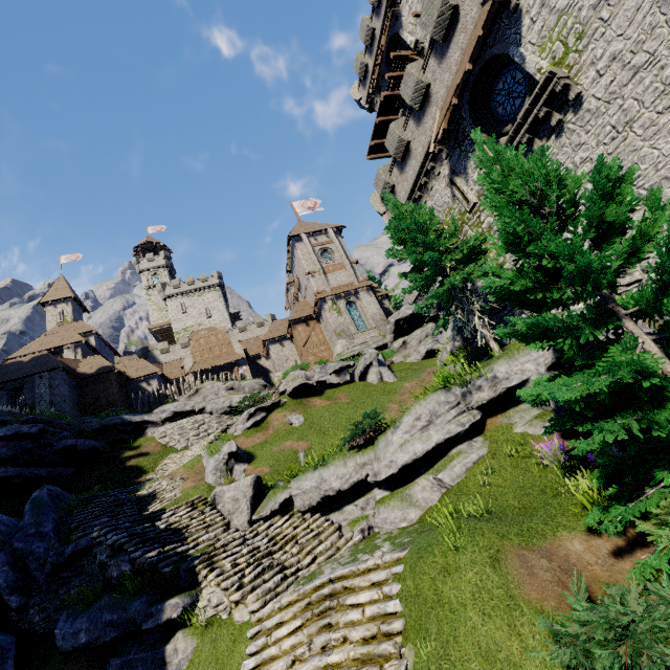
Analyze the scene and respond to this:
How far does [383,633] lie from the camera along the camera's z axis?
19.3 feet

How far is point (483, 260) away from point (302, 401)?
44.5ft

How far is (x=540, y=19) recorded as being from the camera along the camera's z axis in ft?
39.5

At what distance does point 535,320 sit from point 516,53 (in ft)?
44.9

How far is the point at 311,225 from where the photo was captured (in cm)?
4178

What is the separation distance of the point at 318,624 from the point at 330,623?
10.5 inches

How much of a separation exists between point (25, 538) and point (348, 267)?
32.1 meters

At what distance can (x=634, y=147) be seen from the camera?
10.6 metres

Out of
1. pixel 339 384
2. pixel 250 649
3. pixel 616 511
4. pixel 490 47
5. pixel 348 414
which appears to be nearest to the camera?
pixel 616 511

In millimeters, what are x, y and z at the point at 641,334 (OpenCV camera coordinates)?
(4727, -8, 5172)

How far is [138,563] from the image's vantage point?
1052cm

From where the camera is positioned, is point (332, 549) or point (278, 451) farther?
point (278, 451)

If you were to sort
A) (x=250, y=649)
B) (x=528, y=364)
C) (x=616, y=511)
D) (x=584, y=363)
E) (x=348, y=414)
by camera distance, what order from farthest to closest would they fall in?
(x=348, y=414) → (x=528, y=364) → (x=250, y=649) → (x=584, y=363) → (x=616, y=511)

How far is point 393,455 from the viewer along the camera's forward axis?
10.3 m

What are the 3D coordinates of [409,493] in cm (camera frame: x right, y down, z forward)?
(223, 472, 996)

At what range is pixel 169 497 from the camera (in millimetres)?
15398

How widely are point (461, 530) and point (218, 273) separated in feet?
216

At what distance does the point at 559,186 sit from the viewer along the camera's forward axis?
5.70 m

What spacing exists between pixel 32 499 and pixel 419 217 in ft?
72.6

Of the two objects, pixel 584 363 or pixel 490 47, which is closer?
pixel 584 363

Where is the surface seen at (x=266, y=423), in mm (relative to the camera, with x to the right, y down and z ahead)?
(-4132, 5331, 20188)

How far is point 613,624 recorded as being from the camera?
12.1ft
